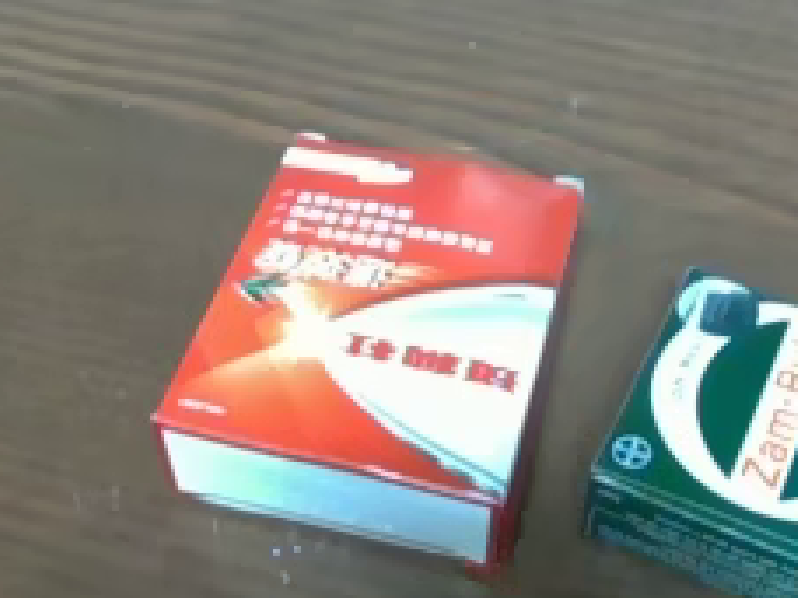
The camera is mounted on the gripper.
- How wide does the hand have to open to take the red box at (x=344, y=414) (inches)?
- 2.7 in
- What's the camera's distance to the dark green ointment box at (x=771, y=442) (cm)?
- 22.7 cm
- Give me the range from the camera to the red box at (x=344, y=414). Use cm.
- 22.3 cm
